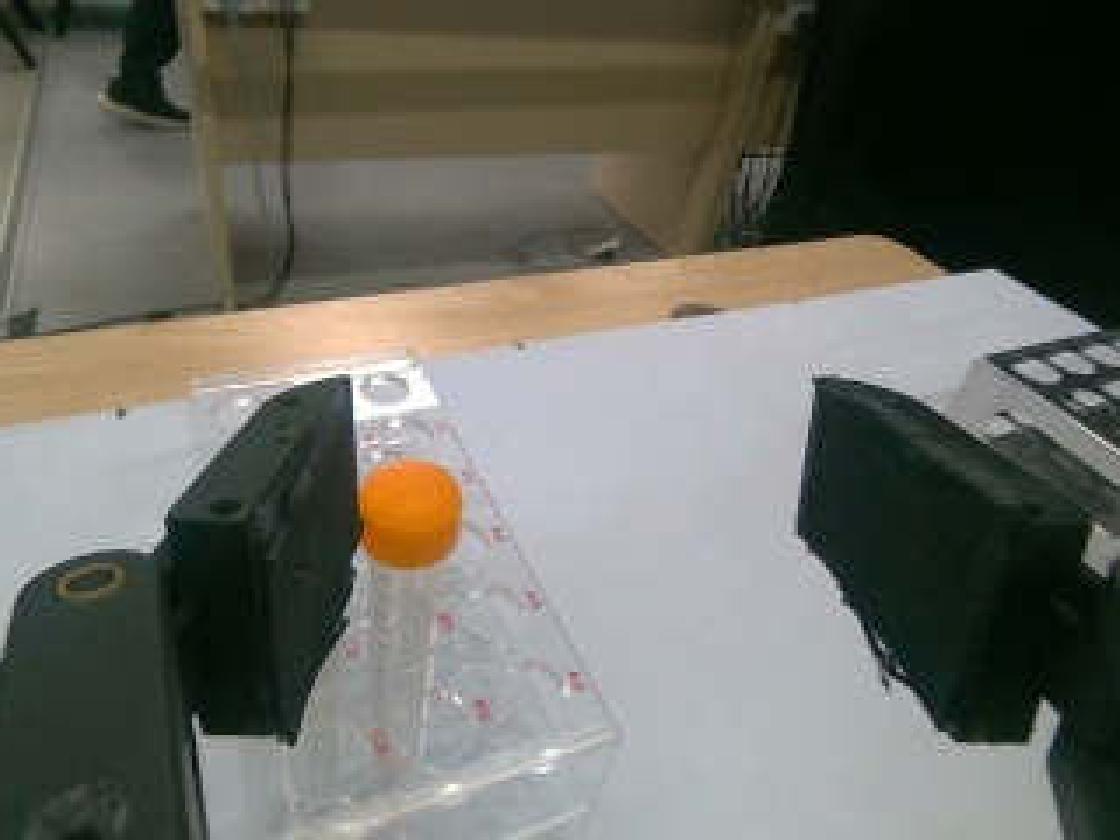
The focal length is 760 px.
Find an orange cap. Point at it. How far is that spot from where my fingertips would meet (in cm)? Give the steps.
Where the fingertips would meet: pixel (571, 433), depth ≈ 11.2 cm
Orange cap: pixel (407, 495), depth ≈ 15.1 cm
Ahead = object depth - fingertip depth = 15.1 - 11.2 = 3.9 cm
Right of the fingertips ≈ -2.9 cm
Down from the fingertips ≈ 1.3 cm
Distance = sqrt(ahead^2 + right^2 + down^2) = sqrt(3.9^2 + (-2.9)^2 + 1.3^2) = 5.0 cm
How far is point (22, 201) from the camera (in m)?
1.917
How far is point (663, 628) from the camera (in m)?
0.282
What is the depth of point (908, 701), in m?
0.269
